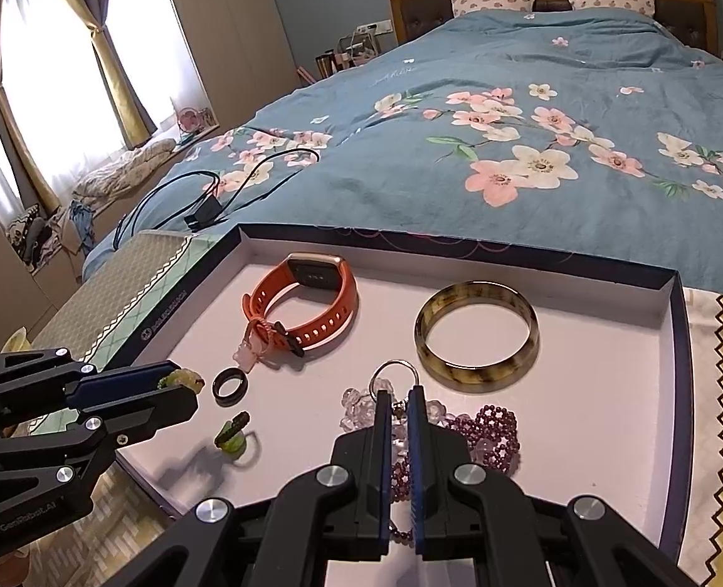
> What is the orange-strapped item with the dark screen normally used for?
Telling time and tracking fitness
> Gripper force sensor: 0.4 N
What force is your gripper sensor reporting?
0.4 N
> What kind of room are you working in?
A bedroom
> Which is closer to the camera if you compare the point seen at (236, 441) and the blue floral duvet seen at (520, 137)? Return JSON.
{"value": "point seen at (236, 441)"}
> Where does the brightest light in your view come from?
The window on the left
